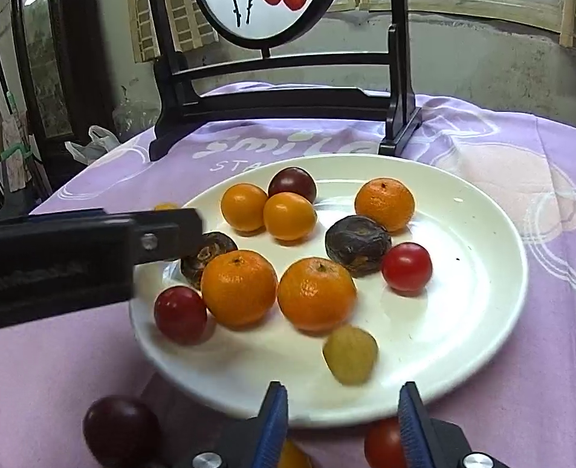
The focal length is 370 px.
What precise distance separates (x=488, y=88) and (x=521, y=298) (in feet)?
3.021

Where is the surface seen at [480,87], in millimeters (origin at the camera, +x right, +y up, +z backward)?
(501, 424, -872)

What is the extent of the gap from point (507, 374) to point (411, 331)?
0.199 feet

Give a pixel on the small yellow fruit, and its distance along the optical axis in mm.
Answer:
(350, 355), 169 mm

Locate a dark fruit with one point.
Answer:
(211,250)

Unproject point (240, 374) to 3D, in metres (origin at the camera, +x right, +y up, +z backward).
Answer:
(-0.027, -0.075, -0.191)

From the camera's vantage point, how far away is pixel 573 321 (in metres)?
0.175

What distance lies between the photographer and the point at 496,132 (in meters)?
0.392

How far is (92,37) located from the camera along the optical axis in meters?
1.280

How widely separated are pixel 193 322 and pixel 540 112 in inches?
40.38

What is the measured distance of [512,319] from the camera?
0.153m

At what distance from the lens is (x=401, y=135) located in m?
0.386

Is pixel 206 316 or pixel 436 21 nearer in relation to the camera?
pixel 206 316

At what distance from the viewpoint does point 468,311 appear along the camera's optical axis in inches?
7.70

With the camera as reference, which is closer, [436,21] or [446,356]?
[446,356]

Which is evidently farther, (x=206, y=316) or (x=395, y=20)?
(x=395, y=20)

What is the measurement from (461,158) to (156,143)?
0.418 metres

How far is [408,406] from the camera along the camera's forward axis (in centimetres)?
9.6

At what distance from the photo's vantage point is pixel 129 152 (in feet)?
1.815
